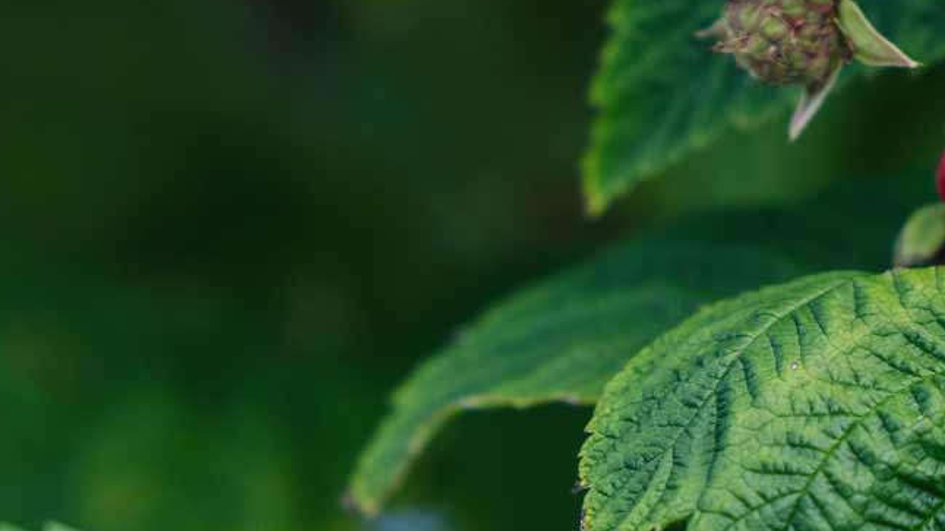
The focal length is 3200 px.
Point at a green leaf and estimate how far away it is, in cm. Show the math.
Location: (558, 344)
Endpoints: (350, 484), (781, 255)
Size in the image = √((781 - 350)² + (484 - 255)²) = 488 px
Physical size ≈ 4.1 cm
Distance = focal length · physical size / size in the image = 3200 · 4.1 / 488 = 26.9 cm
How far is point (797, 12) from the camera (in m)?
0.24
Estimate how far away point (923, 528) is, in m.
0.23
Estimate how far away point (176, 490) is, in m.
0.35
